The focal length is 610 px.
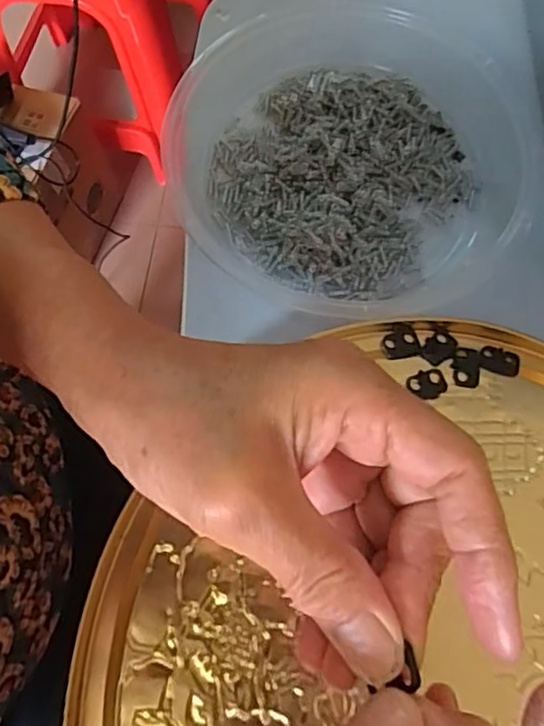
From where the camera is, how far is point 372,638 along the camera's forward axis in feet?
0.644

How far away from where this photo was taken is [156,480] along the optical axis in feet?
0.629

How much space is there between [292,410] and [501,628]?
0.074 metres

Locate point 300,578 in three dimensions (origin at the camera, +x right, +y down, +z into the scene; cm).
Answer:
(0.7, 5.5, 19.3)

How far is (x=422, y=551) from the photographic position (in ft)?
0.673

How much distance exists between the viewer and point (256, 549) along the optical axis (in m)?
0.190

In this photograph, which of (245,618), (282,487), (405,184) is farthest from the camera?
(405,184)

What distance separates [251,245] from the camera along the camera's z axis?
32.5cm

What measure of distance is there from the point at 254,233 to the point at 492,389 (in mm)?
141

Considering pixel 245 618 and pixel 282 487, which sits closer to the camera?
pixel 282 487

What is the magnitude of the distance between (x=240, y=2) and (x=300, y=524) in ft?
1.088

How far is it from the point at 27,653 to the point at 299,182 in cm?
28.9

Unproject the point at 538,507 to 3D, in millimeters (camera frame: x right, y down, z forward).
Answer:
(116, 56, 303)

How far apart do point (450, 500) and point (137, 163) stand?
0.976 meters

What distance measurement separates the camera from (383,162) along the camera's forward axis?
328 mm

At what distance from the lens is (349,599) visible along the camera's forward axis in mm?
196

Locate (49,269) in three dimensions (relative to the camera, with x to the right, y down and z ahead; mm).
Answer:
(-88, -38, 232)

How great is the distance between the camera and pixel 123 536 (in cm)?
30.2

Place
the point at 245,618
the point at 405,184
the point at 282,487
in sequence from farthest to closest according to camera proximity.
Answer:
the point at 405,184
the point at 245,618
the point at 282,487

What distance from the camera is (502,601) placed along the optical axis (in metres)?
0.183

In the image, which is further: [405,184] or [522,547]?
[405,184]

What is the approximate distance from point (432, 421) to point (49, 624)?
11.43 inches
